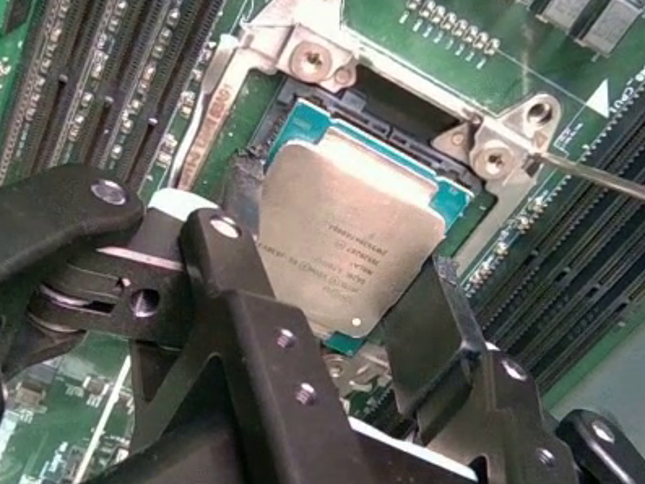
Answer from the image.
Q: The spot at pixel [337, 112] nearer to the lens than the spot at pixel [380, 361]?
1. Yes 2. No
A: 1
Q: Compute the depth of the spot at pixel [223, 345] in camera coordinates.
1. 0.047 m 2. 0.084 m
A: 2
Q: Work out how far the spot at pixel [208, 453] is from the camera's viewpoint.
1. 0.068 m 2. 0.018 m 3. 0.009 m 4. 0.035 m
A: 1
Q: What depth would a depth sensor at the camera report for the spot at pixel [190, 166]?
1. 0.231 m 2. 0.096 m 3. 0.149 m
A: 3
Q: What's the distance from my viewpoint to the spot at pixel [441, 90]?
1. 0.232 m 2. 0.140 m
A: 2
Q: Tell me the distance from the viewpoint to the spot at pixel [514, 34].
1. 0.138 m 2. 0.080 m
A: 1
